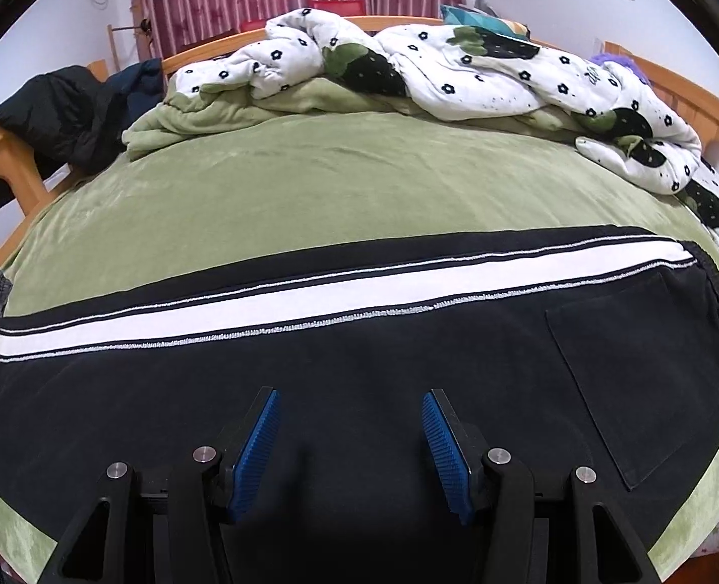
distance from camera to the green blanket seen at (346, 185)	36.6 cm.
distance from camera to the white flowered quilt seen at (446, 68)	51.6 cm.
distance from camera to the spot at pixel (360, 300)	22.8 cm.
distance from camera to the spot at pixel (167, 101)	58.9 cm.
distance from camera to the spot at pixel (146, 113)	60.6 cm.
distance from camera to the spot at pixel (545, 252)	24.0 cm.
